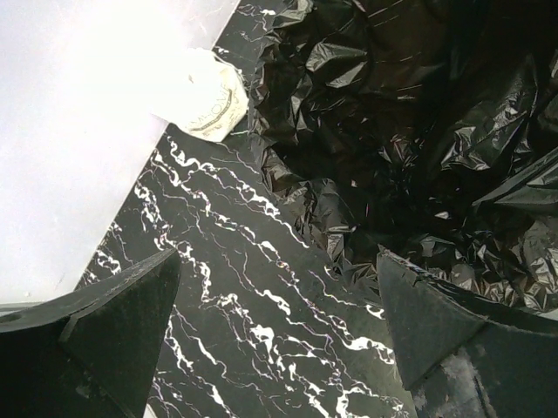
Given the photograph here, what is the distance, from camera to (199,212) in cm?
60.0

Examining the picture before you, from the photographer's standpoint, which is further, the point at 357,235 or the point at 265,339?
the point at 265,339

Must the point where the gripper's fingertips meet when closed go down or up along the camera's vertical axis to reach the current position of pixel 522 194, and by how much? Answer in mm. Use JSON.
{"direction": "up", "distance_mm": 28}

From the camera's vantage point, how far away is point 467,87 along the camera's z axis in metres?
0.317

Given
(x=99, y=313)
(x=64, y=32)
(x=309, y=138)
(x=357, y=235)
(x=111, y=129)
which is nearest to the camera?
(x=99, y=313)

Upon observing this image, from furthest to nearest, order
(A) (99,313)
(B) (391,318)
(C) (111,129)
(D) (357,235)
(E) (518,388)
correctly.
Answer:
(C) (111,129) > (D) (357,235) > (B) (391,318) > (A) (99,313) > (E) (518,388)

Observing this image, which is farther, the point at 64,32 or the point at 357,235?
the point at 64,32

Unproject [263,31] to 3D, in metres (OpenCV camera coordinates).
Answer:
(-0.030, -0.327, 0.611)

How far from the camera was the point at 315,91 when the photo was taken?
0.275 metres

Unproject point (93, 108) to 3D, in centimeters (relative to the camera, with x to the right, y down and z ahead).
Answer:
(-31.0, -17.3, 56.0)

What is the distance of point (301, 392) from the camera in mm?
457

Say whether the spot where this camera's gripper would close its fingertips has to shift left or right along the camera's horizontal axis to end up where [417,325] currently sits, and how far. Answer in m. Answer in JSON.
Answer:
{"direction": "right", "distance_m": 0.044}

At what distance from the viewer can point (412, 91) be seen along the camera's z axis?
31.8 cm

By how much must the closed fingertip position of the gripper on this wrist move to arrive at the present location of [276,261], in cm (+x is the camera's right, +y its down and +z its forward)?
(-0.3, 5.5, 36.3)

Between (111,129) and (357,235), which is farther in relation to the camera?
(111,129)

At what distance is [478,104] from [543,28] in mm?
68

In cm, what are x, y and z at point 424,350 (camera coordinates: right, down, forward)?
(4.2, 4.0, 9.8)

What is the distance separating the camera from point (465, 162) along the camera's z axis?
0.305 meters

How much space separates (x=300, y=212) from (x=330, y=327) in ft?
0.995

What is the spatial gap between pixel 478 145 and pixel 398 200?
0.309 feet

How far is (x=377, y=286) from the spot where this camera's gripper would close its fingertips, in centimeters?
6.4

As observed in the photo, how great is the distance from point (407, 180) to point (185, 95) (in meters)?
0.354

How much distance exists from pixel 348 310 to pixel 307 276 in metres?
0.074

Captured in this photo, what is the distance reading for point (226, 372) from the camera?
0.515 m

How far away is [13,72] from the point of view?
459 millimetres

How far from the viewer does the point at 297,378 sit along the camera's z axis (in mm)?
463

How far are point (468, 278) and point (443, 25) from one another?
0.684ft
